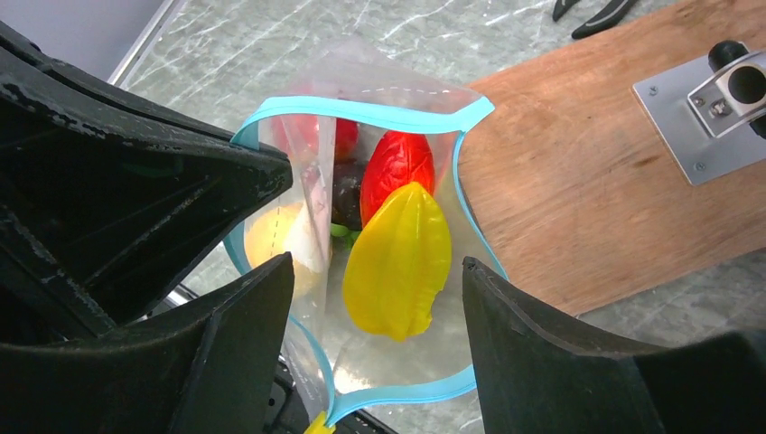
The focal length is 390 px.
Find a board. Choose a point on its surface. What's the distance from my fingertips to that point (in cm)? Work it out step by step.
Where the fingertips would meet: pixel (374, 264), depth ≈ 14.9 cm
Board: pixel (587, 181), depth ≈ 32.9 cm
Forward = object depth - fingertip depth = 32.9 - 14.9 = 18.0 cm
Right of the fingertips ≈ 17.2 cm
Down from the fingertips ≈ -4.7 cm
Distance = √(forward² + right² + down²) = √(18.0² + 17.2² + (-4.7)²) = 25.3 cm
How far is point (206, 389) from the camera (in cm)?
8.1
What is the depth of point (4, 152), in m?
0.08
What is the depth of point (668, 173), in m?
0.32
